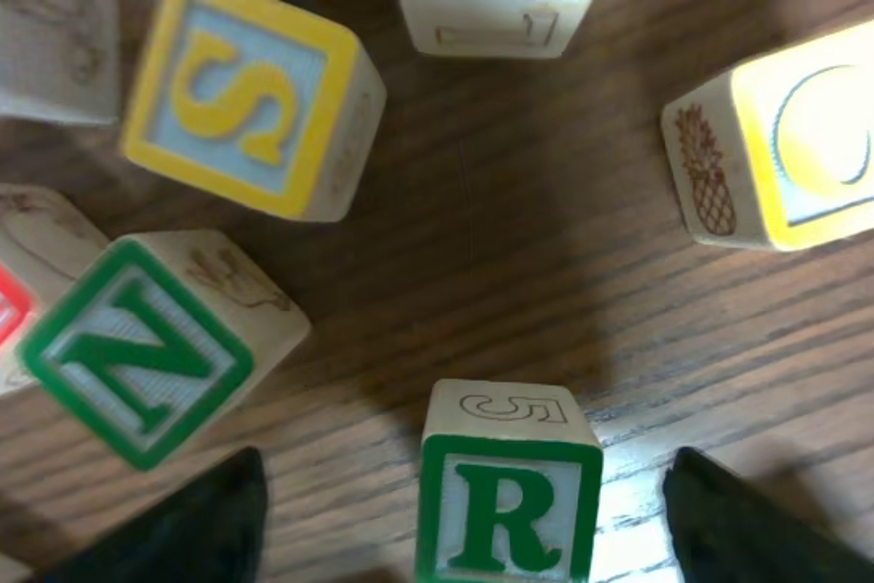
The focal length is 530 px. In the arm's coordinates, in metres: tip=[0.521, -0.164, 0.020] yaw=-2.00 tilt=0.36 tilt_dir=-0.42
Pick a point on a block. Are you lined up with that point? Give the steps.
Block: at (811, 138)
Spot straight below the gripper: (456, 479)
Offset right in the picture: about 0.052 m
Offset up in the picture: about 0.059 m
Picture right, in the arm's axes = (cos(yaw), sin(yaw)) = (cos(-2.00), sin(-2.00)) = (-0.416, -0.909)
Picture up, in the arm's axes = (-sin(yaw), cos(yaw)) = (0.909, -0.416)
Move = offset right * picture right + offset up * picture up = 0.052 * (-0.416, -0.909) + 0.059 * (0.909, -0.416) = (0.032, -0.072) m
Goal = tip + move = (0.521, -0.164) + (0.032, -0.072) = (0.553, -0.236) m
Length of the move = sqrt(0.032^2 + (-0.072)^2) = 0.079 m
Lined up (within 0.02 m)? 0.079 >= 0.02, so no
